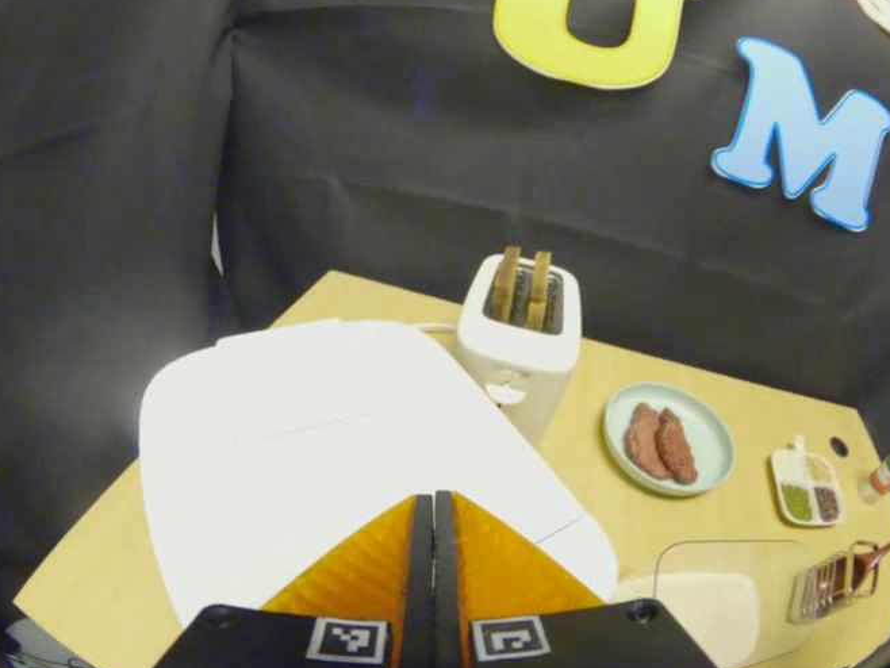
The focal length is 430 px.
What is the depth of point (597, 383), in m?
0.66
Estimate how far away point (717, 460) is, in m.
0.49
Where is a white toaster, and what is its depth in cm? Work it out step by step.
Pixel: (517, 361)
Edges: (458, 320), (574, 367)
Size in pixels = sqrt((574 - 458)^2 + (367 - 320)^2) = 125 px
Real size ≈ 13.6 cm
Distance = focal length * real size / size in pixels = 430 * 13.6 / 125 = 46.8 cm
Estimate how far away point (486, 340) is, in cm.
44.5
